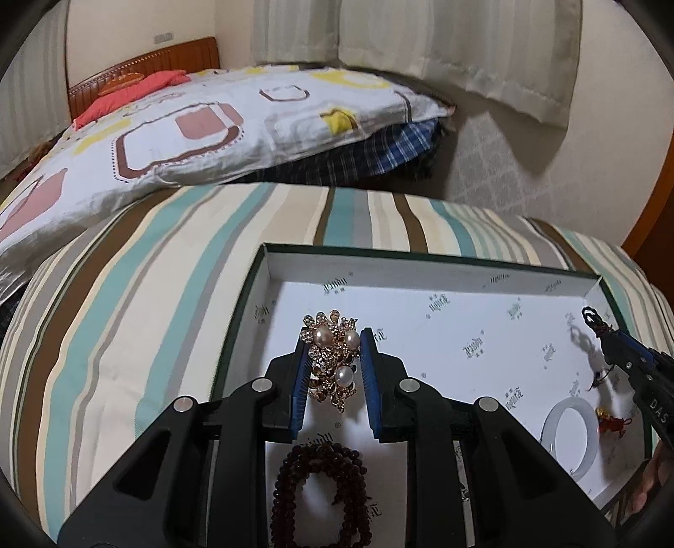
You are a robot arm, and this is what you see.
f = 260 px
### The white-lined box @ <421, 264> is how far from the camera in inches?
6.7 in.

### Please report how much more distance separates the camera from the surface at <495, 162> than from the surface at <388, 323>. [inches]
20.1 in.

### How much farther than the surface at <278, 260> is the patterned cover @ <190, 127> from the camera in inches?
8.3 in.

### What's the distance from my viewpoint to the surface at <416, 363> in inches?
5.9 in.

